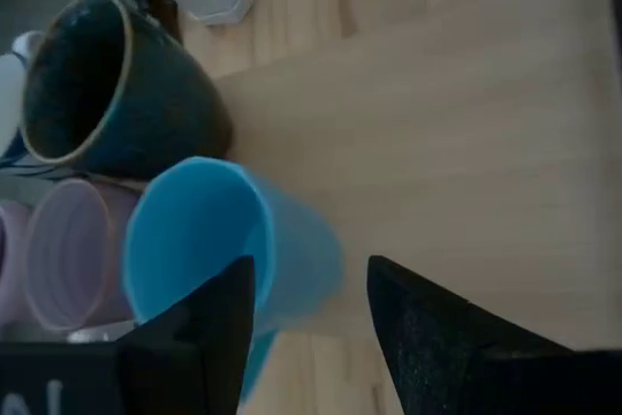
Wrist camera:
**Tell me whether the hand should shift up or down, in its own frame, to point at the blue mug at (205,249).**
Down

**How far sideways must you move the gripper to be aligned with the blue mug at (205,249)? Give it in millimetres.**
Left by 54 mm

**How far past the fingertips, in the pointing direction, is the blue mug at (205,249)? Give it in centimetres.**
Around 9.2 cm

